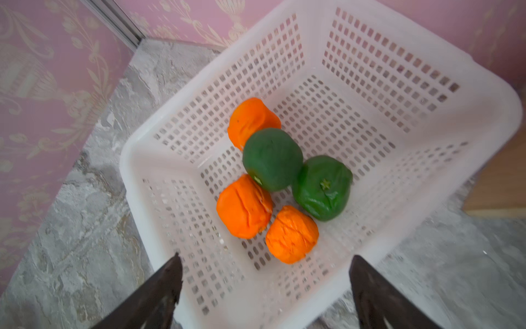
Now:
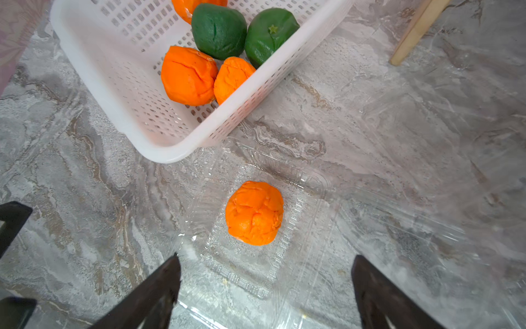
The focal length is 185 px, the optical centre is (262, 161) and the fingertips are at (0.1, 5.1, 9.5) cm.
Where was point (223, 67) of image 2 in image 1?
[279, 225]
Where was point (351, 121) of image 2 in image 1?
[416, 279]
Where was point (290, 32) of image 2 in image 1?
[346, 188]
